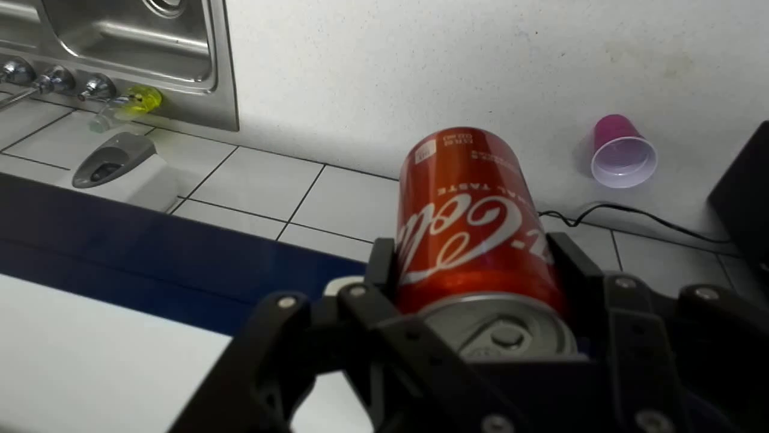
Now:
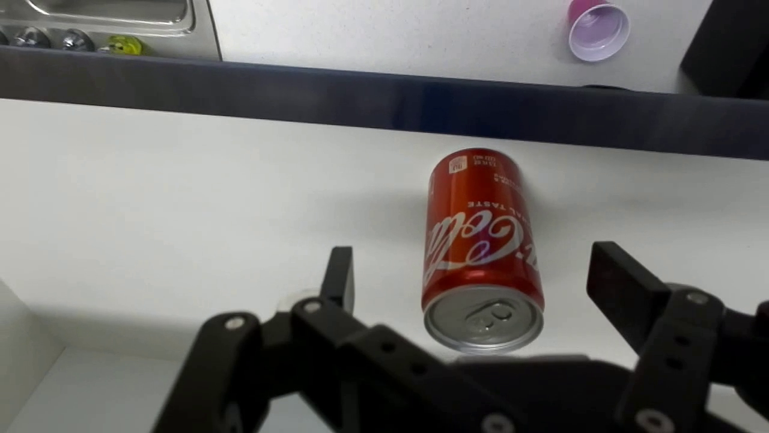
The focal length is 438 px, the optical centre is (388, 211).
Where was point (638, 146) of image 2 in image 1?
out of view
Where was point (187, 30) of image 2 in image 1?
[208, 90]
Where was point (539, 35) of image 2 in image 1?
[561, 147]
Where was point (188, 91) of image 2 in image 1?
[132, 268]
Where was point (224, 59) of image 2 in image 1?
[241, 124]
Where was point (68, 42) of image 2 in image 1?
[92, 85]
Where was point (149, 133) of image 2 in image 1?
[76, 315]
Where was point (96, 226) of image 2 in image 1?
[21, 370]
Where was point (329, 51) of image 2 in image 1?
[345, 130]
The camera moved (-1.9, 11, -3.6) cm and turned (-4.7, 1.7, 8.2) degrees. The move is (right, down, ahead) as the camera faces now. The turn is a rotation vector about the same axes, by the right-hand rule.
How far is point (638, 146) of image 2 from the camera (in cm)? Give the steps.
Same point in image 1: out of view, so can't triangulate
Depth by eye ≈ 24.6 cm
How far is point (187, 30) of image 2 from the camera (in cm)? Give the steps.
Same point in image 1: (208, 90)
Lens distortion: small
Corrected for the turn = (208, 90) rotated by (4.7, -1.7, -8.2) degrees = (169, 78)
Parallax in y = 78 - 30 = 48 px
Pixels from centre = 78 - 211 = -133 px
Depth = (focal length * move down - pixels from centre * move ahead) / parallax = (438 * 11 - (-133) * (-3.6)) / 48 = (4818 - 478.8) / 48 = 4339.2 / 48 = 90.4 cm
